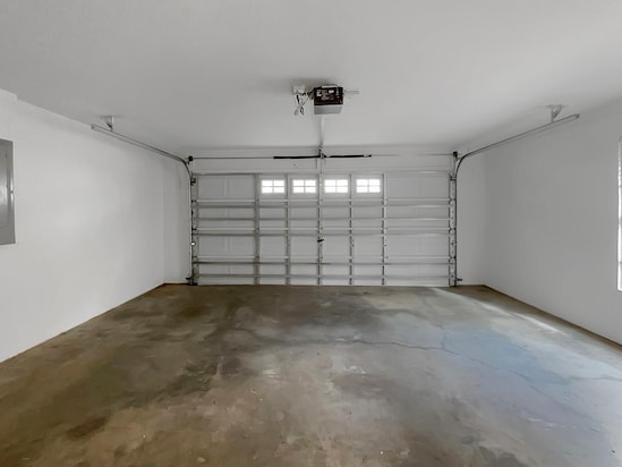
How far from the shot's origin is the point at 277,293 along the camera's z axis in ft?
18.3

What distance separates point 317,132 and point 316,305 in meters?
2.65

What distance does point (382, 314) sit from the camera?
4420 millimetres

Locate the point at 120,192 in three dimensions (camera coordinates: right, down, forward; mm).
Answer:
(-3050, -668, 4755)

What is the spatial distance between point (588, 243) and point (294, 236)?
432 cm

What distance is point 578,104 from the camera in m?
3.42

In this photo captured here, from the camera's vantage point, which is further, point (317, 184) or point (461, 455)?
point (317, 184)

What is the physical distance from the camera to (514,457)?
1.88 meters

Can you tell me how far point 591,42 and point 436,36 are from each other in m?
1.09

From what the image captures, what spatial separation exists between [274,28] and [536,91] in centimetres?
266

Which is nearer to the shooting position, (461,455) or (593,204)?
(461,455)

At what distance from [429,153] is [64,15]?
5.69 m

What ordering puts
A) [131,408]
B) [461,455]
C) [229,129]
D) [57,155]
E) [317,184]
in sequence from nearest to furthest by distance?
[461,455]
[131,408]
[57,155]
[229,129]
[317,184]

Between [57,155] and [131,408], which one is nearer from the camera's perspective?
[131,408]

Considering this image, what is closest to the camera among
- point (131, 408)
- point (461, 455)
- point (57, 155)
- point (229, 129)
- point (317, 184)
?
point (461, 455)

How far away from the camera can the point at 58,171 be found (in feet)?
11.6

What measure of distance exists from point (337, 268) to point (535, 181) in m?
3.48

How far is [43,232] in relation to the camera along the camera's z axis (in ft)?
11.0

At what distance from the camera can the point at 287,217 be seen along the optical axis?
6.07 meters

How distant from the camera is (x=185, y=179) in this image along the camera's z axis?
20.1 ft

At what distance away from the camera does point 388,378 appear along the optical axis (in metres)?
2.72

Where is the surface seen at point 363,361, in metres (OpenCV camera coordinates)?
(0.49, 1.22, 3.03)

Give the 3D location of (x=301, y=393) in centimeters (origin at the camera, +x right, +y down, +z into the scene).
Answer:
(-8, 126, 246)
